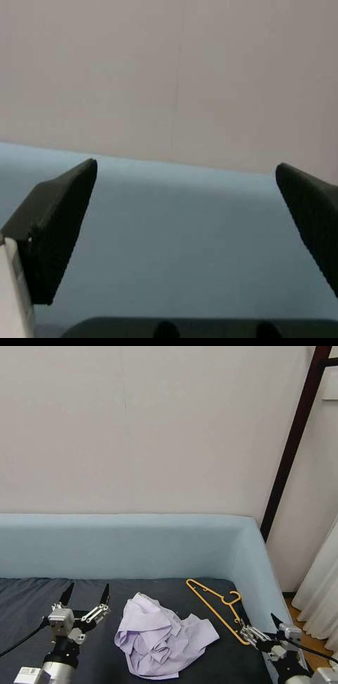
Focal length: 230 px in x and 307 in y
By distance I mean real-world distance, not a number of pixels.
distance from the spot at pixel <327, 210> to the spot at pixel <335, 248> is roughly 0.011 m
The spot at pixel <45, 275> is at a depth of 0.078 m.
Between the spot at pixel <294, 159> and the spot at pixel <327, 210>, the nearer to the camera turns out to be the spot at pixel <327, 210>.
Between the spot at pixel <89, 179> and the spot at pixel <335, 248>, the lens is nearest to the spot at pixel <335, 248>.
